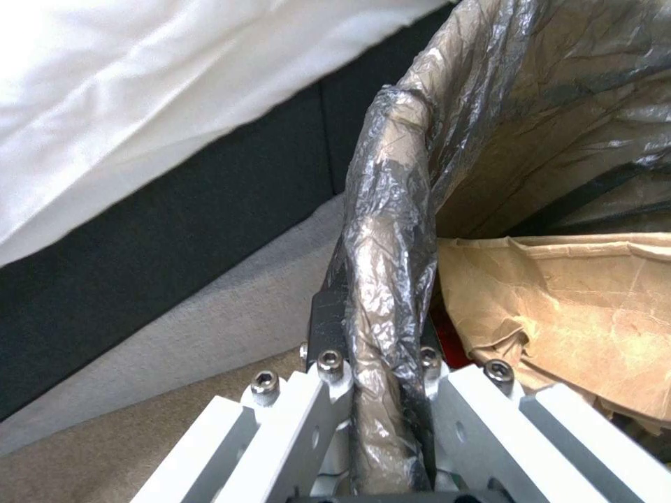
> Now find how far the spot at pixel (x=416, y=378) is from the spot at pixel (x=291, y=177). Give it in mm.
~317 mm
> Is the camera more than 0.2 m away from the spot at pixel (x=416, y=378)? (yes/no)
no
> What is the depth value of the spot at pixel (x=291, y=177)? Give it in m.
~0.391 m
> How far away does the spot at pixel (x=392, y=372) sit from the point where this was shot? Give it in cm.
~9.7 cm
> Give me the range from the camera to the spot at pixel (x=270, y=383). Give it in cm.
~9.2 cm
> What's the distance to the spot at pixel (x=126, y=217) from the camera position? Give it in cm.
~32.2 cm
